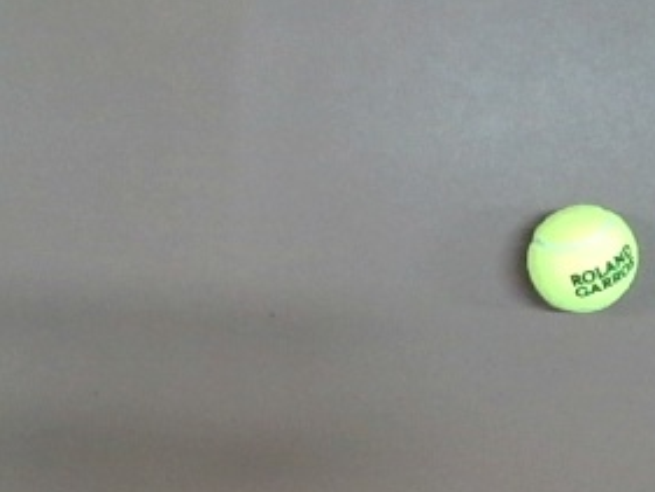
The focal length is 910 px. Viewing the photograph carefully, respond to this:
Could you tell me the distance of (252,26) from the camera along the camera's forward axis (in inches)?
24.16

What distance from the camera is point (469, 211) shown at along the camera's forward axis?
61.0 cm

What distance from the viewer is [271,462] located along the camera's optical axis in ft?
2.072

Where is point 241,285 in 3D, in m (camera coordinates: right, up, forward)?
(-0.059, -0.028, 0.625)

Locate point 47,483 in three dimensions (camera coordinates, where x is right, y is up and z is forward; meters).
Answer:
(-0.202, -0.172, 0.645)

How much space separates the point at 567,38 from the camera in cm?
59.9

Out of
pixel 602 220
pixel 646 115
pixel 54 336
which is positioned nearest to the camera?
pixel 602 220

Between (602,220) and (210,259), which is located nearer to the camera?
(602,220)

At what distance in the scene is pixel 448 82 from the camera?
606 millimetres

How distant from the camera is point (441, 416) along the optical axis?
2.034ft

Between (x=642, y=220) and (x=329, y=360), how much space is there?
0.761ft

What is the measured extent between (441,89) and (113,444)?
13.19 inches

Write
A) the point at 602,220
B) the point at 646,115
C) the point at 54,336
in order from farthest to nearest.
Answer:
the point at 54,336 > the point at 646,115 > the point at 602,220

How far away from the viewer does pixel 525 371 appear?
0.614 meters

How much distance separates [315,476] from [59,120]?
0.300 meters

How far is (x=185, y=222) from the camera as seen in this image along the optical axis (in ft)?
2.052

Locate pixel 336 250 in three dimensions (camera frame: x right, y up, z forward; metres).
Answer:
(0.007, -0.004, 0.619)

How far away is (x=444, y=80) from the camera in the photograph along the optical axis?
60.6 cm

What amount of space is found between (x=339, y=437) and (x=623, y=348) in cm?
20.7

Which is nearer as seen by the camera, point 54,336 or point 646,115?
point 646,115

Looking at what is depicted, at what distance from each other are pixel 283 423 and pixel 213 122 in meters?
0.210

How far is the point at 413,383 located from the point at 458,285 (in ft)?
0.244

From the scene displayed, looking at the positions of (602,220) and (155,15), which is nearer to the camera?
(602,220)
